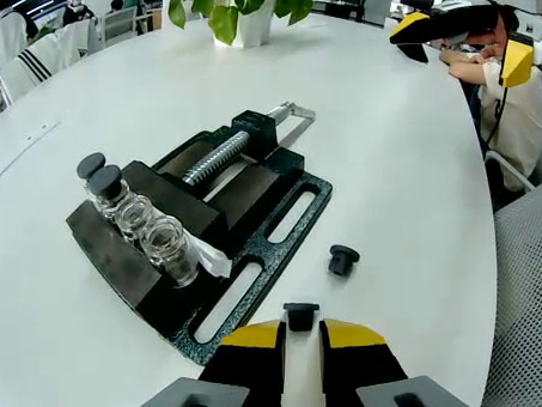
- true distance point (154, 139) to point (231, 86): 0.149 meters
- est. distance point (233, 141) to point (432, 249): 0.164 meters
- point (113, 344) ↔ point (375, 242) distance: 0.181 meters
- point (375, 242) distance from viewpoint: 0.163 meters
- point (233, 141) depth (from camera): 0.169 meters
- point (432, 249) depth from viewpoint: 0.159 meters
